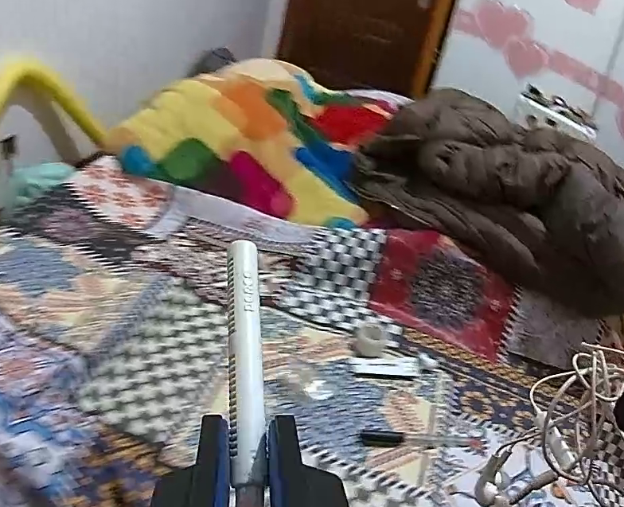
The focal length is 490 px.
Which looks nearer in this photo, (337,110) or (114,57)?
(337,110)

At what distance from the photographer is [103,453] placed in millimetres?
351

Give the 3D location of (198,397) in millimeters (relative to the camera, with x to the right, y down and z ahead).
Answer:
(-107, 136, 441)

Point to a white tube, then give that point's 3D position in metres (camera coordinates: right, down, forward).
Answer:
(391,364), at (0.090, 0.121, 0.532)

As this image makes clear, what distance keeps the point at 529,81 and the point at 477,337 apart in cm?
180.2

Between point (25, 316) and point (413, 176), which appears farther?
point (413, 176)

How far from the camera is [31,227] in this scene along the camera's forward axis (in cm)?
59.9

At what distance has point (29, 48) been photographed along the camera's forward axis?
3.668ft

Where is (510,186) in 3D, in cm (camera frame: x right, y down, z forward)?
(28.3, -9.9, 65.2)

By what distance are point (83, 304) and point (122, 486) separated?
21.2 centimetres

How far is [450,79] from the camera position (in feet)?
6.900

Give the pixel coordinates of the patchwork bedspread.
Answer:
(108,344)

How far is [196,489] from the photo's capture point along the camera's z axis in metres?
0.082

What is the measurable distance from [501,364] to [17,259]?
2.097 ft

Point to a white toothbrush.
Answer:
(245, 344)

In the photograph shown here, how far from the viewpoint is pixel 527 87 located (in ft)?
6.197

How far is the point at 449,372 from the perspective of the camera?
0.553 m

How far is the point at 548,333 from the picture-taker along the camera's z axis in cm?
64.0

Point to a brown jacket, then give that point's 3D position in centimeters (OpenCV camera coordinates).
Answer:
(522, 193), at (29.8, -9.0, 64.4)

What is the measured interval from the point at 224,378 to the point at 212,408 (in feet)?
0.136

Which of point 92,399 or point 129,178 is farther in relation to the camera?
point 129,178
